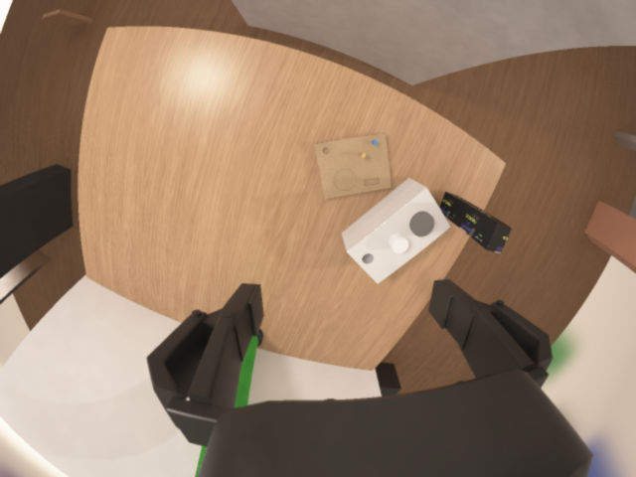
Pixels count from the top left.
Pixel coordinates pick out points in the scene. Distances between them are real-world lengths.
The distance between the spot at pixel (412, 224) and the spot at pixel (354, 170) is 14 cm.
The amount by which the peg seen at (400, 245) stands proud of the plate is 2 cm.
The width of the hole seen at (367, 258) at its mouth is 2 cm.
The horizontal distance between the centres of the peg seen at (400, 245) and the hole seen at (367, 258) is 6 cm.
